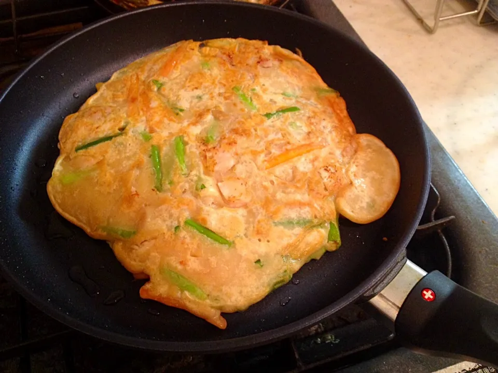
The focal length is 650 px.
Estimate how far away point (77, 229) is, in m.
0.436
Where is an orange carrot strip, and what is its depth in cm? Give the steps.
Location: (291, 154)
Opposite edges: (266, 164), (318, 145)
Apparent size = √((318 − 266)² + (164 − 145)²) = 55 px
Real size ≈ 3.7 cm
Distance from the camera = focal length × real size ÷ apparent size = 650 × 3.7 ÷ 55 = 43.7 cm
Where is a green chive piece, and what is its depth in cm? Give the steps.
Location: (300, 223)
Opposite edges: (273, 223), (326, 225)
Apparent size = √((326 − 273)² + (225 − 223)²) = 53 px
Real size ≈ 3.4 cm
Distance from the camera = focal length × real size ÷ apparent size = 650 × 3.4 ÷ 53 = 41.7 cm
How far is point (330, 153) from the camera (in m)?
0.446
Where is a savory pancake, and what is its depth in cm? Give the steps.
Location: (218, 171)
Opposite edges: (52, 173), (397, 168)
Apparent size = √((397 − 52)² + (173 − 168)²) = 345 px
Real size ≈ 23.1 cm
Distance from the camera = focal length × real size ÷ apparent size = 650 × 23.1 ÷ 345 = 43.5 cm
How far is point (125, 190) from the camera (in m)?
0.423
